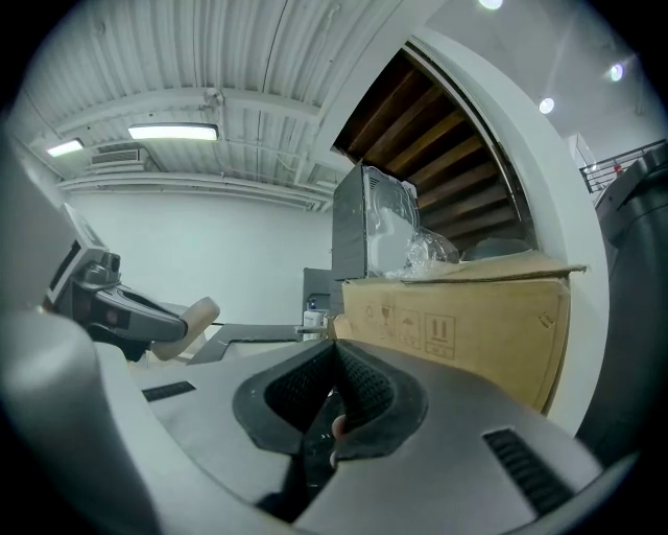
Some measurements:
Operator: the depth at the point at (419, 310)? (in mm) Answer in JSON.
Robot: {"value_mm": 239}
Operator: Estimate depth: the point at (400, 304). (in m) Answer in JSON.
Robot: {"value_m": 0.277}
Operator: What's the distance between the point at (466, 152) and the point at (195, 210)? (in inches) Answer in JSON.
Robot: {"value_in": 139.4}
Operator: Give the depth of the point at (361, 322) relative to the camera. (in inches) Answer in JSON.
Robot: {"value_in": 16.0}
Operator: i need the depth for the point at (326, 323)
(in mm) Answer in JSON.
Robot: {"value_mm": 538}
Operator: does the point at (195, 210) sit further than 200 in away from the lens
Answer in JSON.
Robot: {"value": false}
